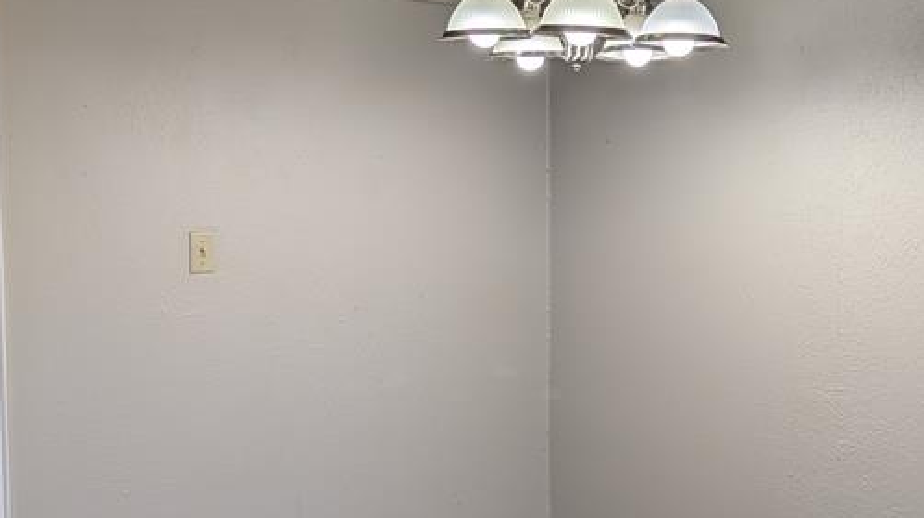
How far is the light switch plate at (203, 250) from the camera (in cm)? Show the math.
Edge pixels: (202, 231), (202, 275)
Actual span: about 12.2 cm
Span in pixels = 275 - 231 = 44 px
Focal length: about 990 px
Distance from the camera = focal length * actual span / span in pixels = 990 * 12.2 / 44 = 274.5 cm
